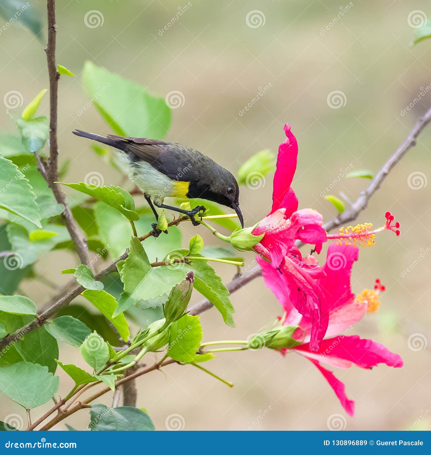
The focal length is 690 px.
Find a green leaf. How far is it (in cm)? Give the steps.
Position in the image: (126, 104)
Opposite edges: (82, 73), (166, 132)
Apparent span = sqrt((166 - 82)^2 + (132 - 73)^2) = 103 px
Actual span: about 5.9 cm
Distance = focal length * actual span / apparent span = 690 * 5.9 / 103 = 39.5 cm
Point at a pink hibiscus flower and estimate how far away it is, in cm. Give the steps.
Position in the image: (334, 318)
Opposite edges: (297, 251), (353, 413)
Apparent span = sqrt((353 - 297)^2 + (413 - 251)^2) = 171 px
Actual span: about 7.7 cm
Distance = focal length * actual span / apparent span = 690 * 7.7 / 171 = 31.1 cm
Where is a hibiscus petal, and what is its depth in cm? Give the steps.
Position in the image: (354, 352)
Opposite edges: (296, 346), (401, 358)
Apparent span = sqrt((401 - 296)^2 + (358 - 346)^2) = 106 px
Actual span: about 4.6 cm
Distance = focal length * actual span / apparent span = 690 * 4.6 / 106 = 29.9 cm
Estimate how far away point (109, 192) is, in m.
0.280
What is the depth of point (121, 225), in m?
0.363
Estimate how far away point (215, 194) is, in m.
0.423
